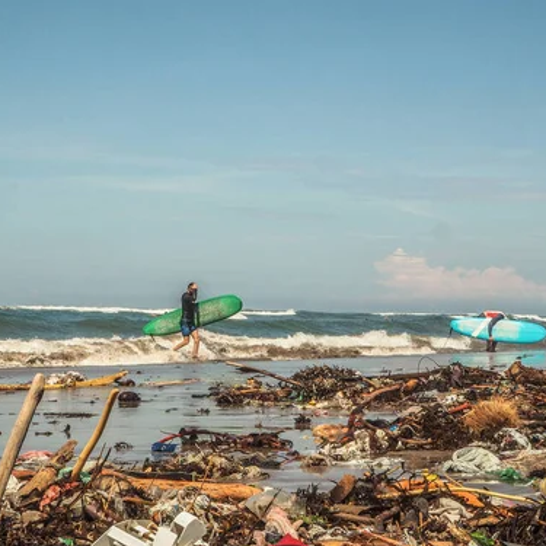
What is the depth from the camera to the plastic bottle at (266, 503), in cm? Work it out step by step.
Opposite edges: (244, 507), (295, 495)
True size across the view: about 39.1 cm
Size in the image = sqrt((295 - 244)^2 + (507 - 495)^2) = 52 px
Focal length: about 960 px
Depth = focal length * true size / size in the image = 960 * 39.1 / 52 = 721.8 cm
